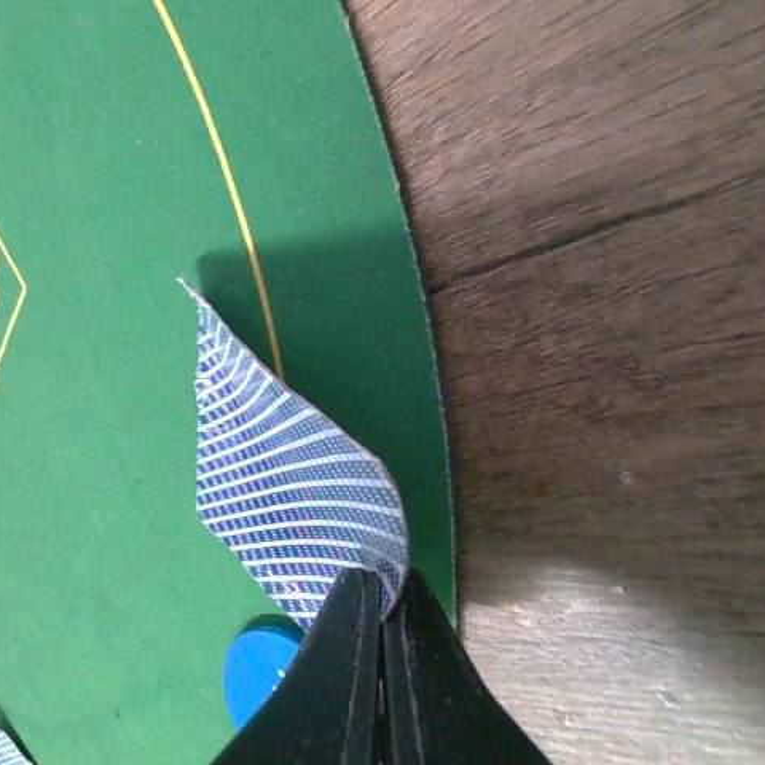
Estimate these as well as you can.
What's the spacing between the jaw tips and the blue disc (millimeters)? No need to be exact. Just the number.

62

